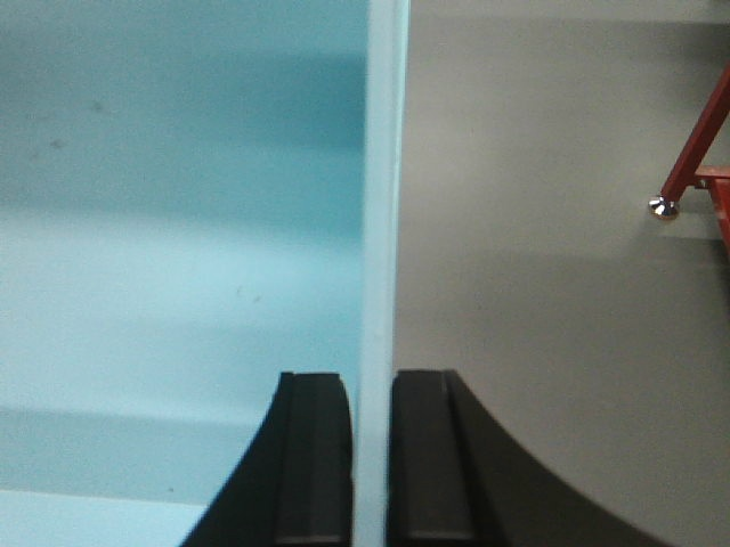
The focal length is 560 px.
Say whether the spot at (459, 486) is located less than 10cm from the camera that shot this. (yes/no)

Yes.

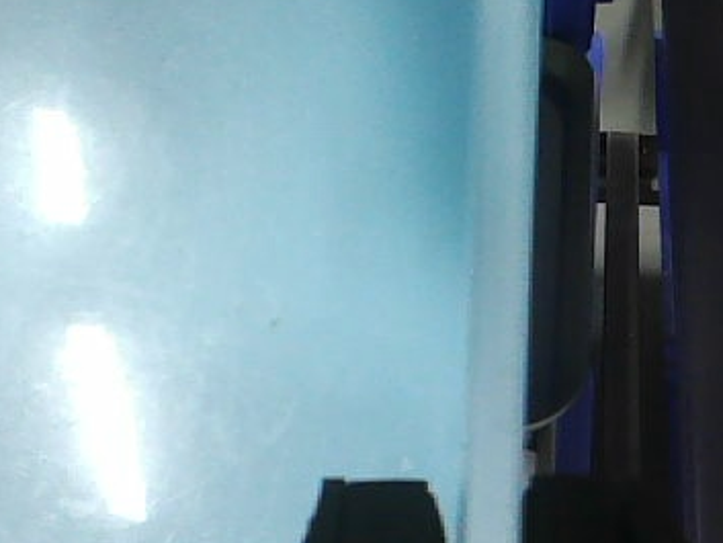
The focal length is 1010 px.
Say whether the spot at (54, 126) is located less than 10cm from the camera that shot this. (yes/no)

No.

